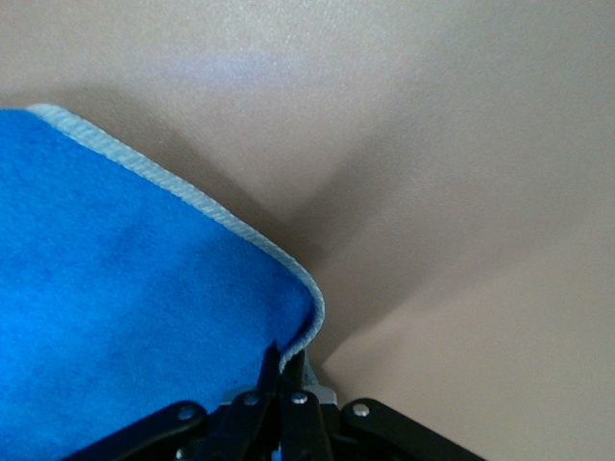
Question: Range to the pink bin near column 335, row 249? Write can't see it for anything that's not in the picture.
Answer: can't see it

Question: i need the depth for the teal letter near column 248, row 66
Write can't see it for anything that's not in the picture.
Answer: can't see it

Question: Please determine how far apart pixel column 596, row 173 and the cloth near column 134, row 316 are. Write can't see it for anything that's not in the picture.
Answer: 18.9 cm.

